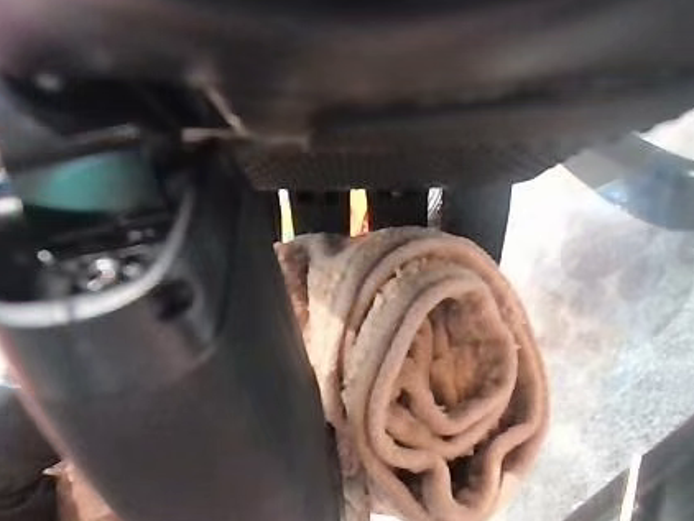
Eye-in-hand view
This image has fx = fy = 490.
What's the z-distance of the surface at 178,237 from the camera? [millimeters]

About 63 mm.

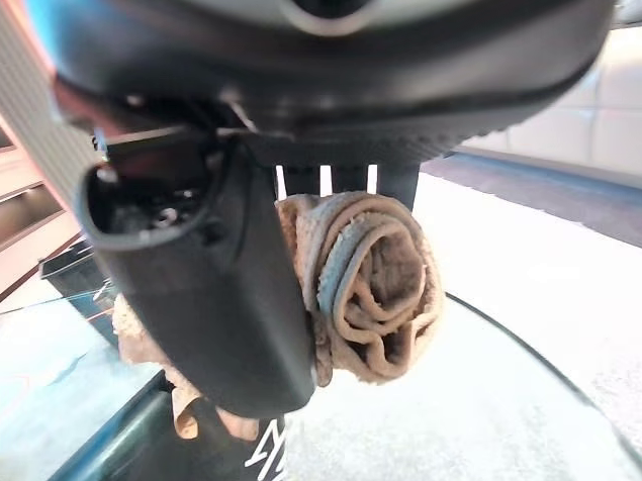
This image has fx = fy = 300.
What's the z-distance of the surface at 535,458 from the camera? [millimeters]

About 368 mm.

